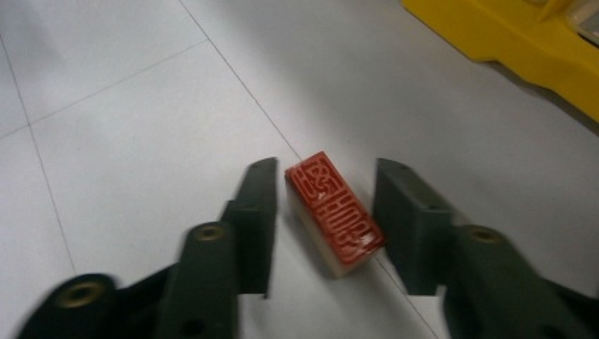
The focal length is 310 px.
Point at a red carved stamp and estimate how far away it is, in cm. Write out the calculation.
Pixel: (344, 229)
Edge pixels: (300, 163), (362, 260)
Span in pixels = √((362 - 300)² + (260 - 163)²) = 115 px
Real span ≈ 3.5 cm
Distance from the camera = focal length · real span / span in pixels = 310 · 3.5 / 115 = 9.4 cm
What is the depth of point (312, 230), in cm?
10.1
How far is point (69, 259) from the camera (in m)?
0.11
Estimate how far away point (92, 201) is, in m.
0.12
